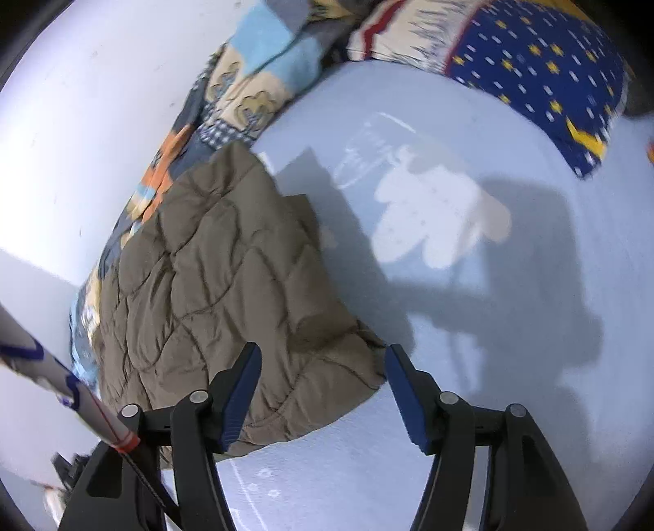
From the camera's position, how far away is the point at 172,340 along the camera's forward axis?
200mm

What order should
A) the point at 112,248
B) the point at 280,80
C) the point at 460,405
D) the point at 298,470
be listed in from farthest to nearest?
1. the point at 112,248
2. the point at 280,80
3. the point at 298,470
4. the point at 460,405

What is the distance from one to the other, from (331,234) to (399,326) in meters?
0.12

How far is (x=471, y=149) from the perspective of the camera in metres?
0.19

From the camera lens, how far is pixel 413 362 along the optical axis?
16.3cm

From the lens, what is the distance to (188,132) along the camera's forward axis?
0.47 m

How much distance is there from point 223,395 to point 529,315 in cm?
18.3

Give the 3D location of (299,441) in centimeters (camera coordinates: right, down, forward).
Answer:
(-2.1, 14.5, 19.4)

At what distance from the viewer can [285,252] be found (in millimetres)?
179

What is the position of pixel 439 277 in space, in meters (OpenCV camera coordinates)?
(0.088, -0.003, 0.173)

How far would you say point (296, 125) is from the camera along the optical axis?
389 mm

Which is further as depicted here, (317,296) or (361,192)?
(361,192)

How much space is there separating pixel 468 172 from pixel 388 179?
0.267 feet

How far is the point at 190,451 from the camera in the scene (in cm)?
4.7

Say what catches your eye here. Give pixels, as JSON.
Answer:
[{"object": "starred pillow", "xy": [544, 70]}]

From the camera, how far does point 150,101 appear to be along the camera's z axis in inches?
22.46

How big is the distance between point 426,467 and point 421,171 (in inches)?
10.08
